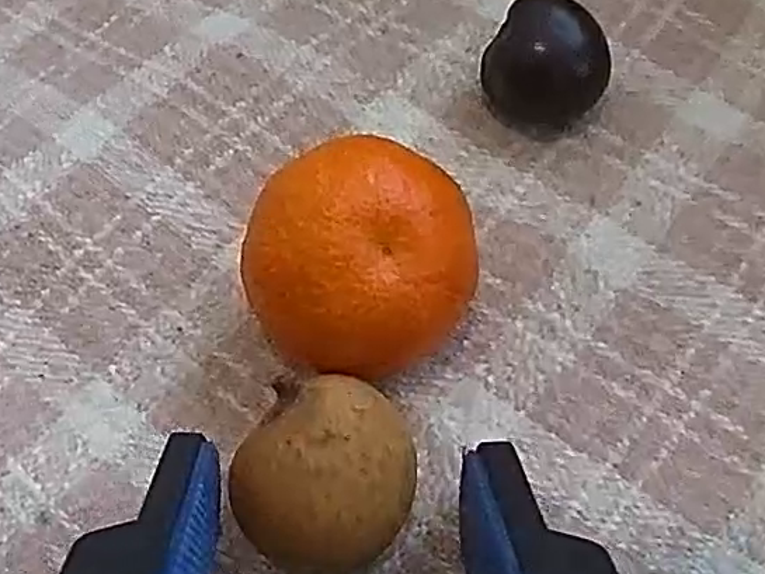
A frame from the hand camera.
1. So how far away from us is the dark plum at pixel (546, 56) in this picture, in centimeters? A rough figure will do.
15
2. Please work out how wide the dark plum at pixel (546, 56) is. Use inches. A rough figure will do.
1
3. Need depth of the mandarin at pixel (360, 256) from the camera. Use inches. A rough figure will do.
5
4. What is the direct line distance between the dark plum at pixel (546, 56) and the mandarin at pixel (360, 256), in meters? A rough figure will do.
0.06
